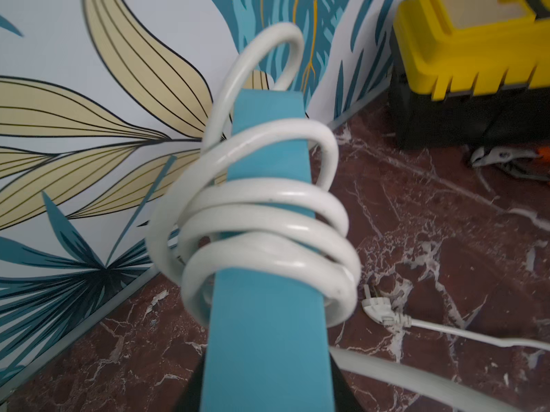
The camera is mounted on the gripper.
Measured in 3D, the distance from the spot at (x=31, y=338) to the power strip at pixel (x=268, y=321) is 54.8 cm.
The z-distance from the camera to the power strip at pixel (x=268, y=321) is 6.1 cm.
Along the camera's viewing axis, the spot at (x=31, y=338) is 37.4 cm out.
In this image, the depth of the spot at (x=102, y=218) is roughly 32.4 cm.
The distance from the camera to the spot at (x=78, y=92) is 22.7 cm.
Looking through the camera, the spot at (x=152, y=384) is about 33.6 cm away.
